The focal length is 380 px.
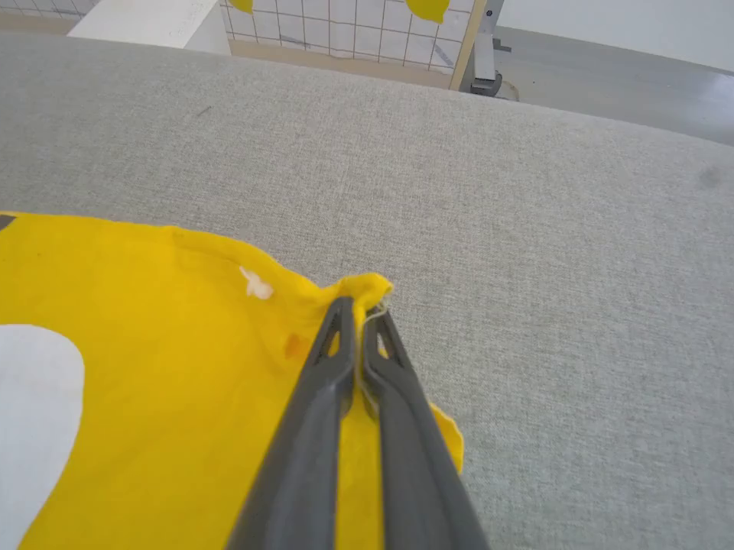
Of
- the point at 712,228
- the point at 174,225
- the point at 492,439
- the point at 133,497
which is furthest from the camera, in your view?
the point at 712,228

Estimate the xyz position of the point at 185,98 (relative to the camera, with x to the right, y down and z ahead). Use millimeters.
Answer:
(-116, -114, 233)

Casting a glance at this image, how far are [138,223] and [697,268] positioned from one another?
0.29 meters

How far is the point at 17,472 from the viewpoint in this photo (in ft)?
0.41

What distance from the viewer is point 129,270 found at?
0.17 meters

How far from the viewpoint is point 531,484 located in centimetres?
14.3

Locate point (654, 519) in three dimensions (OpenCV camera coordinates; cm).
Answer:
(10.8, 9.2, 14.3)

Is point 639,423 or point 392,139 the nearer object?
point 639,423

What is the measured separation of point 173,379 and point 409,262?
0.380 feet

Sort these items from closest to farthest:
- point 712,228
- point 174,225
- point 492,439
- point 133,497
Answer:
point 133,497 → point 492,439 → point 174,225 → point 712,228

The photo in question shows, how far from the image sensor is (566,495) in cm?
14.3

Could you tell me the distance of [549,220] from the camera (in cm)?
20.8

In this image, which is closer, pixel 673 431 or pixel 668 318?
pixel 673 431

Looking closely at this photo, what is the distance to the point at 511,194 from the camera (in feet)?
0.71

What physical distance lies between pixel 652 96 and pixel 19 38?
1.12 meters

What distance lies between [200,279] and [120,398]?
0.06m

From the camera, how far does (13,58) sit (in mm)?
245

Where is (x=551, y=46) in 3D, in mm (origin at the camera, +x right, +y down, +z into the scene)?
(410, -508, 845)

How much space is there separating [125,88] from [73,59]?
6.0 cm

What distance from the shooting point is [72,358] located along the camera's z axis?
0.14 metres

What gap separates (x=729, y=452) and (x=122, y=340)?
0.26 m

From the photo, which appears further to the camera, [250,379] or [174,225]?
[174,225]

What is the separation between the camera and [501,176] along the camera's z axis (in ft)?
0.73
